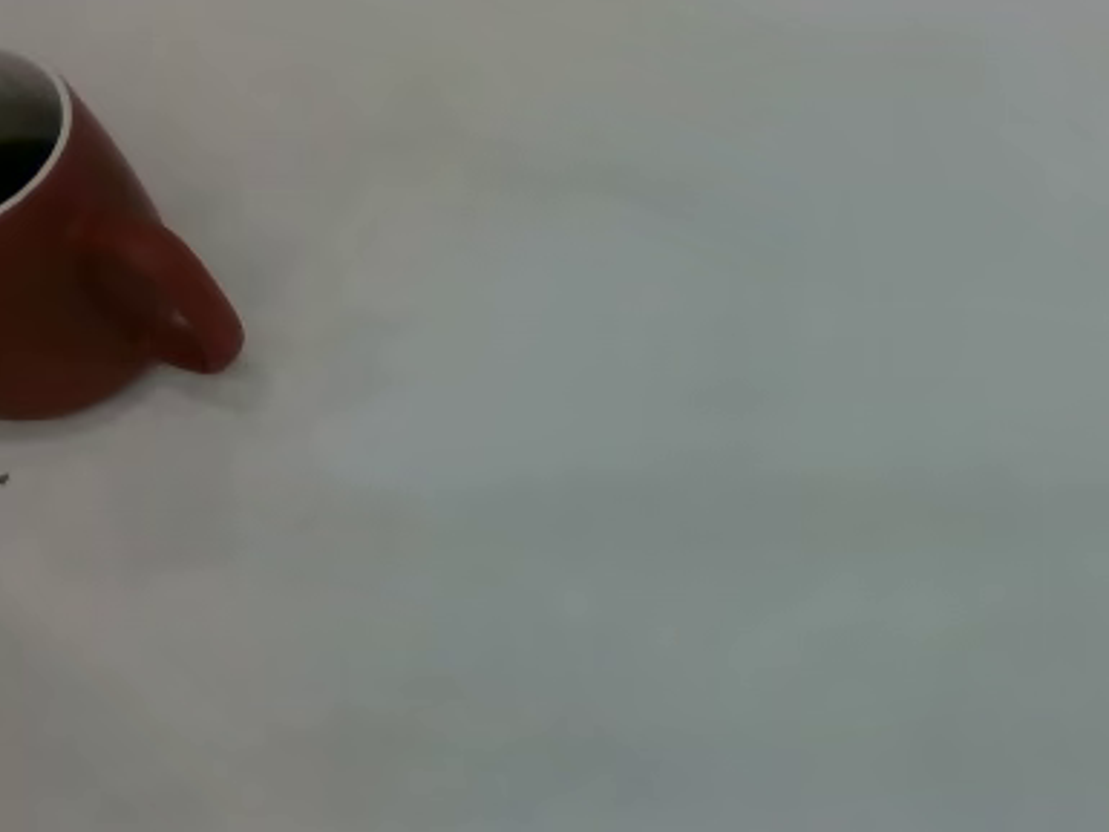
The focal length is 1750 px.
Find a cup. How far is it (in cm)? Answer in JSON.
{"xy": [10, 286], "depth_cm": 52.7}
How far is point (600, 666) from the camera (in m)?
0.53
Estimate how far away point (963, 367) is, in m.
0.59
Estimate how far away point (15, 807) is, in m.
0.51
